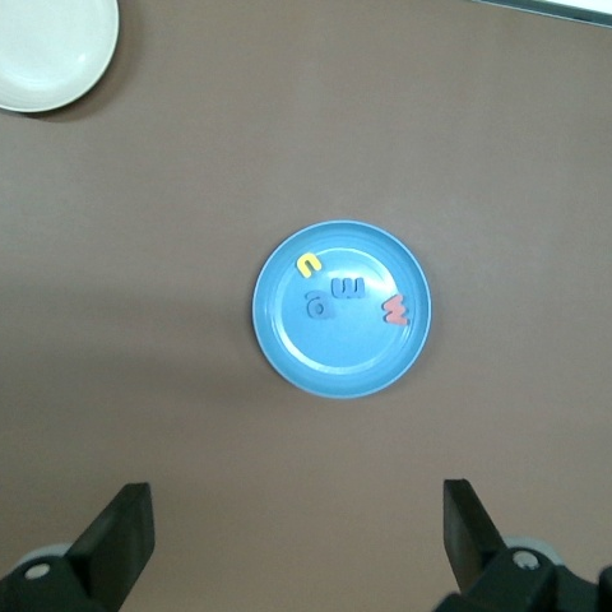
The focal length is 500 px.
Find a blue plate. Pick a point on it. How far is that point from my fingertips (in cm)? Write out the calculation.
Where the fingertips would meet: pixel (299, 487), depth ≈ 16.4 cm
Blue plate: pixel (332, 361), depth ≈ 56.5 cm
Ahead = object depth - fingertip depth = 56.5 - 16.4 = 40.1 cm
Right of the fingertips ≈ 1.1 cm
Down from the fingertips ≈ 0.1 cm
Total distance = sqrt(ahead^2 + right^2 + down^2) = sqrt(40.1^2 + 1.1^2 + 0.1^2) = 40.1 cm
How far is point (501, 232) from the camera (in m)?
0.568
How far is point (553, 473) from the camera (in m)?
0.589
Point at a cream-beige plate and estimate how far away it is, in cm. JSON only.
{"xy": [22, 45], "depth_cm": 53.6}
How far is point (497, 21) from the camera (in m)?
0.552
